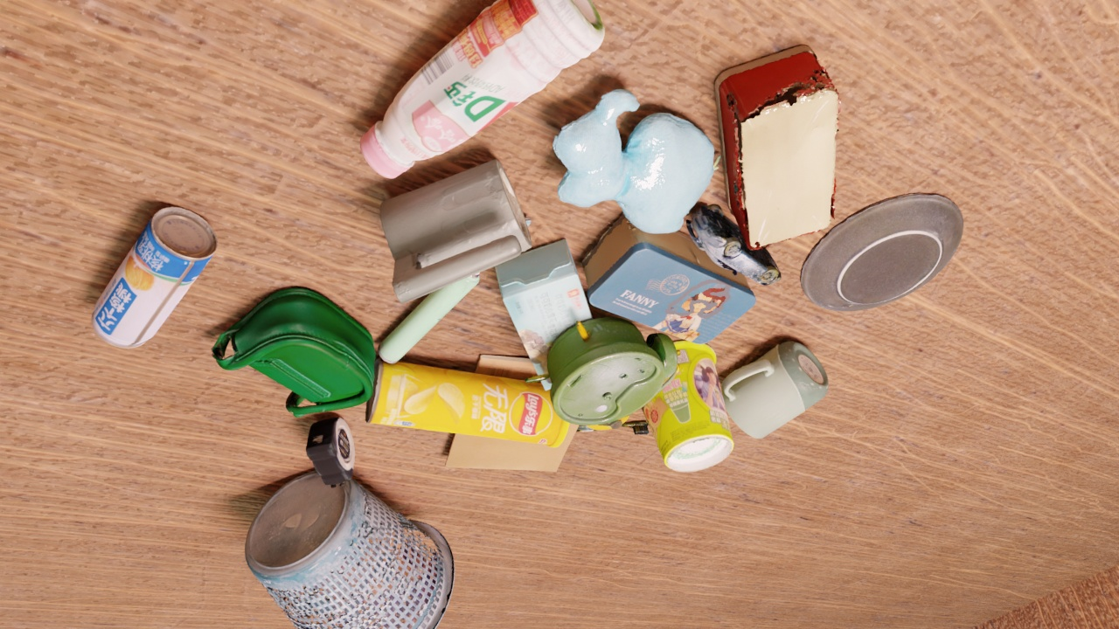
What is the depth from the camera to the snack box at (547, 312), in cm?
81.2
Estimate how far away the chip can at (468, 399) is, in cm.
86.8
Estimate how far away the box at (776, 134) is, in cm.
68.3
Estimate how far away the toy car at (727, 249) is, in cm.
77.8
